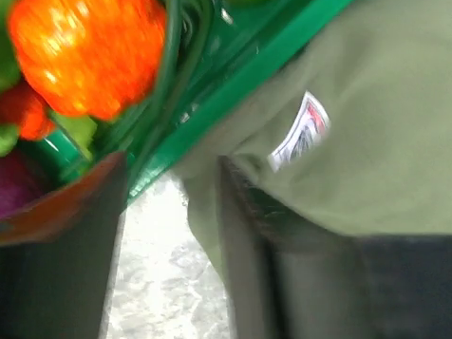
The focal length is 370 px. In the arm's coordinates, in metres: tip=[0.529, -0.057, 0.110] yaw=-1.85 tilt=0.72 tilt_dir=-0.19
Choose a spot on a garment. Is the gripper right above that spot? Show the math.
Garment: pixel (398, 71)
Spot straight below the gripper: (180, 143)
Gap right in the picture ≈ 0.120 m
Gap up in the picture ≈ 0.034 m
Picture right, in the arm's axes = (cos(yaw), sin(yaw)) = (cos(-1.85), sin(-1.85)) = (-0.276, -0.961)
Picture up, in the arm's axes = (-sin(yaw), cos(yaw)) = (0.961, -0.276)
Move = gap right × picture right + gap up × picture up = 0.120 × (-0.276, -0.961) + 0.034 × (0.961, -0.276) = (0.000, -0.125) m
Target = tip + move = (0.529, -0.057) + (0.000, -0.125) = (0.529, -0.182) m
Length of the move = √(0.000² + (-0.125)²) = 0.125 m
Lined up (within 0.02 m)? 0.125 ≥ 0.02, so no
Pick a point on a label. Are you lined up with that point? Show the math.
Label: pixel (311, 123)
Spot straight below the gripper: (180, 143)
Gap right in the picture ≈ 0.074 m
Gap up in the picture ≈ 0.003 m
Picture right, in the arm's axes = (cos(yaw), sin(yaw)) = (cos(-1.85), sin(-1.85)) = (-0.276, -0.961)
Picture up, in the arm's axes = (-sin(yaw), cos(yaw)) = (0.961, -0.276)
Move = gap right × picture right + gap up × picture up = 0.074 × (-0.276, -0.961) + 0.003 × (0.961, -0.276) = (-0.018, -0.072) m
Target = tip + move = (0.529, -0.057) + (-0.018, -0.072) = (0.511, -0.129) m
Length of the move = √((-0.018)² + (-0.072)²) = 0.074 m
Lined up (within 0.02 m)? 0.074 ≥ 0.02, so no
